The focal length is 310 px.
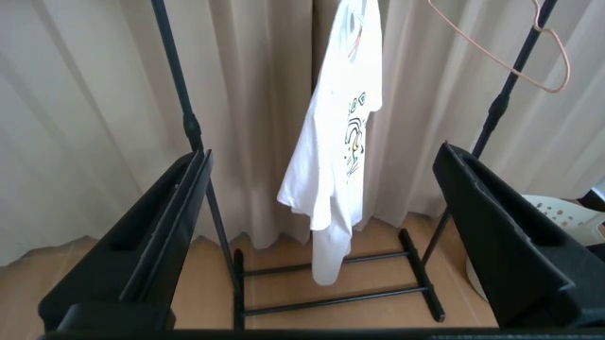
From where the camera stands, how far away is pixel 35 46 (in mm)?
766

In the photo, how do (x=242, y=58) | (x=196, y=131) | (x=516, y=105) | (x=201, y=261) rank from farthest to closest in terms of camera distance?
(x=201, y=261) > (x=516, y=105) > (x=242, y=58) > (x=196, y=131)

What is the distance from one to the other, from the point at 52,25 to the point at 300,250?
1.151 metres

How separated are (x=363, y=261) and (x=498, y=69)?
89.5 centimetres

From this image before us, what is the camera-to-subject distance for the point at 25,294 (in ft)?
4.191

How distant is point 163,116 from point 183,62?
0.200 metres

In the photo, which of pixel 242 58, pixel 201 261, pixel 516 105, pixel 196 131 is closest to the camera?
pixel 196 131

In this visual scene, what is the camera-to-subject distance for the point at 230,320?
1183 millimetres

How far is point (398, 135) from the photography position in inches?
46.04

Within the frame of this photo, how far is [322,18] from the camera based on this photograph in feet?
2.601

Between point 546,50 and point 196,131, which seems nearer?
point 196,131

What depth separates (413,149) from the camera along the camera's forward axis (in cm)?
117.3

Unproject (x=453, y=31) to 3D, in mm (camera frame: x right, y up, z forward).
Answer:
(436, 392, 863)

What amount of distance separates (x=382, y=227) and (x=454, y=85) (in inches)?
29.02

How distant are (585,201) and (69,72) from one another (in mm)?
2261

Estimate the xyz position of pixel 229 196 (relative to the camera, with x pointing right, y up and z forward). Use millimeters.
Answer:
(-279, -106, 1235)

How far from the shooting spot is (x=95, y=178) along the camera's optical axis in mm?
1098

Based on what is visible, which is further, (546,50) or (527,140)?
(527,140)

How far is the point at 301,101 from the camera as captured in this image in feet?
3.143

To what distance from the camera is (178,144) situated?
1.013 meters

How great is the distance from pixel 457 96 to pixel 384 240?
708 millimetres

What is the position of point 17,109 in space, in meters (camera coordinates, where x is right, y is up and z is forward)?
(-0.801, 0.175, 0.874)
